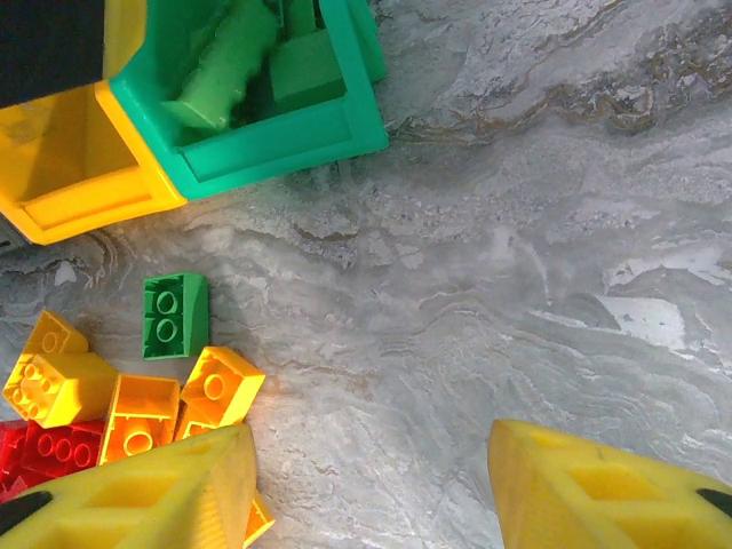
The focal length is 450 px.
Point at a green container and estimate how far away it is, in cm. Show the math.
Pixel: (305, 113)
Opposite edges: (118, 99), (374, 99)
Size in pixels = 374 - 118 = 256 px
Physical size ≈ 12.5 cm
Distance from the camera = focal length × physical size / size in pixels = 450 × 12.5 / 256 = 22.0 cm
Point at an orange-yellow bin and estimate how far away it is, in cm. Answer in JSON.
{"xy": [54, 180], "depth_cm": 29.8}
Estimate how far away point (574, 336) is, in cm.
20.0
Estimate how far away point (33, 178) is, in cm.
28.5
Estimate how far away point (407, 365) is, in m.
0.23
